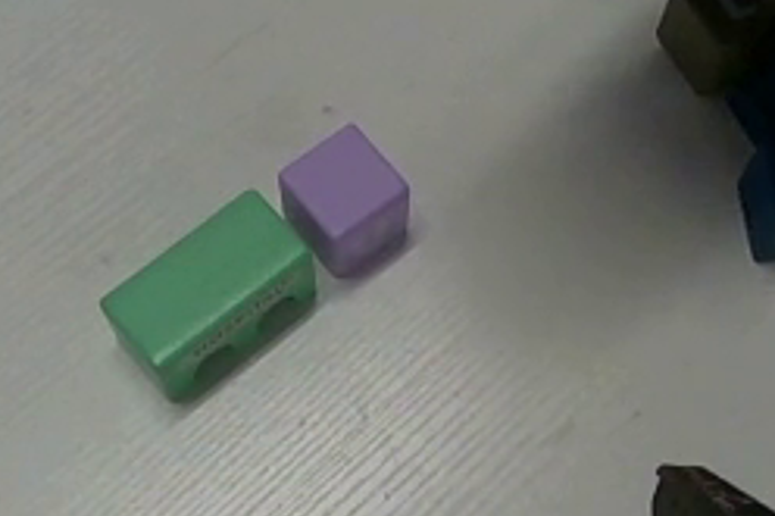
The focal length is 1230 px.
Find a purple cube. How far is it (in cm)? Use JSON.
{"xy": [345, 195], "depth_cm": 37.2}
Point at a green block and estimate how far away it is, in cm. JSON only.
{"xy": [207, 292], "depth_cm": 36.4}
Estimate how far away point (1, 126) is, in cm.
41.7
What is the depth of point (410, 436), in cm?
37.7
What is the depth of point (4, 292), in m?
0.396
